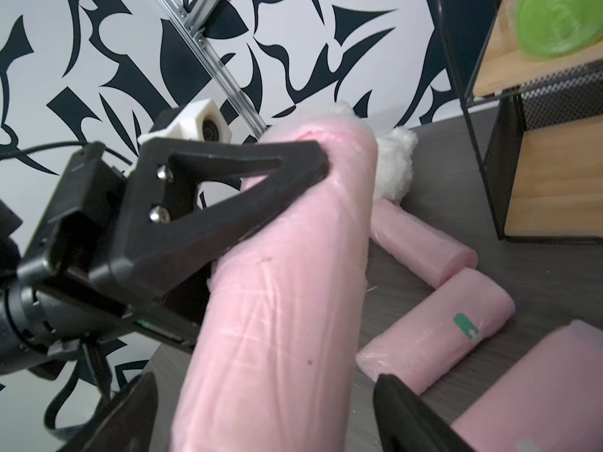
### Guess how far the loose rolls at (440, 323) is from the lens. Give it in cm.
25.3

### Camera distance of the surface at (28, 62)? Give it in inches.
18.7

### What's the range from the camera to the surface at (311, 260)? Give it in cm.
9.8

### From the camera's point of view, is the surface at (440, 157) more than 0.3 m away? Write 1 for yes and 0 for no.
1

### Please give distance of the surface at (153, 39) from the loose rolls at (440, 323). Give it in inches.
30.6

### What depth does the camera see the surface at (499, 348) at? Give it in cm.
25.8

